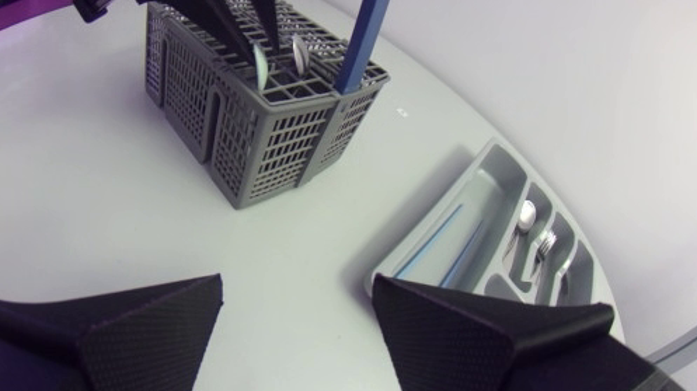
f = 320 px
nearer the camera, the spot at 223,372 or the spot at 432,250 ... The spot at 223,372
depth gap the spot at 463,163 vs the spot at 375,90 ... 22.5 centimetres
the spot at 508,46 depth estimate ... 57.1 centimetres
the spot at 418,173 distance from lens ... 41.7 centimetres
